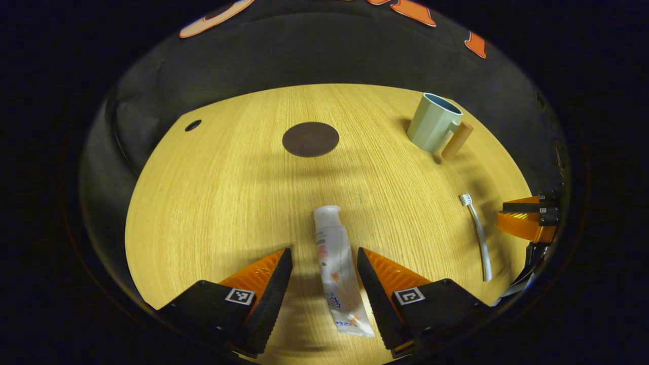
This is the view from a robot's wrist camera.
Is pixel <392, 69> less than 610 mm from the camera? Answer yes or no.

yes

